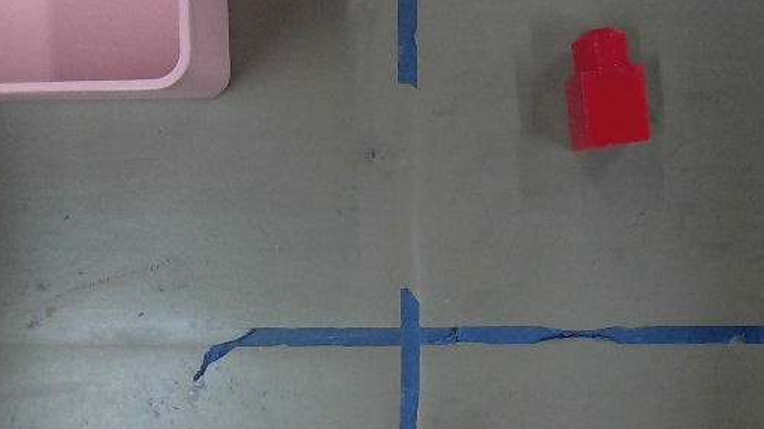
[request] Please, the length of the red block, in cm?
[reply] 5.6 cm
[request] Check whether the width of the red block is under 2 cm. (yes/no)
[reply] no
